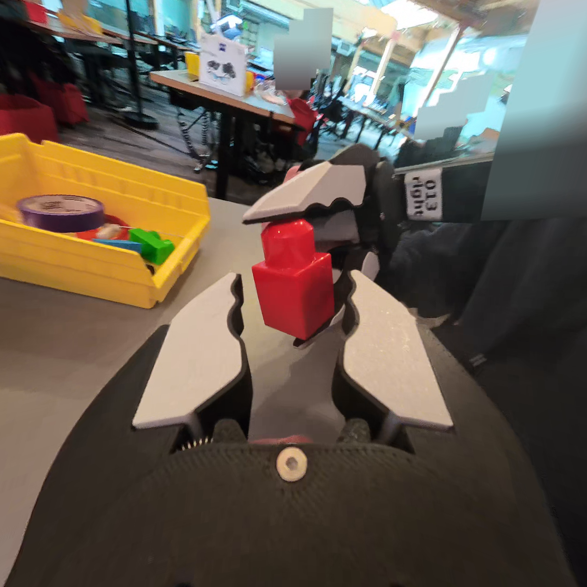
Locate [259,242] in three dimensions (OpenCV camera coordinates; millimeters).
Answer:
(-71, -107, 520)

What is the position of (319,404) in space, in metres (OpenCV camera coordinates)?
(0.032, 0.134, 0.296)

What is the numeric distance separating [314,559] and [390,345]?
0.187 feet

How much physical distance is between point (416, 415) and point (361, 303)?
0.154 feet

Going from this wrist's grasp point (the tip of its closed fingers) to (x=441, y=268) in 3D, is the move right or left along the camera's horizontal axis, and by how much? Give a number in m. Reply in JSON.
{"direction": "right", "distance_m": 0.216}

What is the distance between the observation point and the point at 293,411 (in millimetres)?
282

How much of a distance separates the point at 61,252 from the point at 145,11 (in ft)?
24.46

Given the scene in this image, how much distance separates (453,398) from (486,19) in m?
7.35

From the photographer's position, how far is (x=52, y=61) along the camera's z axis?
7.368 ft

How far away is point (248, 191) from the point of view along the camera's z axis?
241.6cm

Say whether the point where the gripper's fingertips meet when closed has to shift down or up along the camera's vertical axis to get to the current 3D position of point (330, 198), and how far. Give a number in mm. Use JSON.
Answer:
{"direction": "up", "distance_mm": 44}

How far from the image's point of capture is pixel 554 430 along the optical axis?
0.20 m

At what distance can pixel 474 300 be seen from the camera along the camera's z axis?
302 millimetres

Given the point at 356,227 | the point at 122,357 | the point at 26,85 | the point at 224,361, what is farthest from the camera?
the point at 26,85

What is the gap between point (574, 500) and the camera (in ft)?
0.58

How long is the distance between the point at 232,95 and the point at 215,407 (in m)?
1.78

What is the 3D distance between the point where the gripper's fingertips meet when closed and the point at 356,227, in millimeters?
86

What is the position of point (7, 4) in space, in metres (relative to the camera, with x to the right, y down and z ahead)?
(-1.894, -1.916, 1.631)

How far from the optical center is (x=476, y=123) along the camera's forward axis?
3516 millimetres

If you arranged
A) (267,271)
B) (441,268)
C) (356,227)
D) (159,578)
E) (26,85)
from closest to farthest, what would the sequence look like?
(159,578) → (267,271) → (356,227) → (441,268) → (26,85)

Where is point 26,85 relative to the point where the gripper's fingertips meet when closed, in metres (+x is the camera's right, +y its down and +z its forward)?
(-2.340, -1.813, 2.015)

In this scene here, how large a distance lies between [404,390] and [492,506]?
0.03 metres

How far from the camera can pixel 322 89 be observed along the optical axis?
8.152ft

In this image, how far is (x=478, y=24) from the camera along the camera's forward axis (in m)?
4.45

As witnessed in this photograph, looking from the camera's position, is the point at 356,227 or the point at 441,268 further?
the point at 441,268

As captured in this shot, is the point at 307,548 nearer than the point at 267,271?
Yes

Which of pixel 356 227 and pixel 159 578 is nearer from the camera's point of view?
pixel 159 578
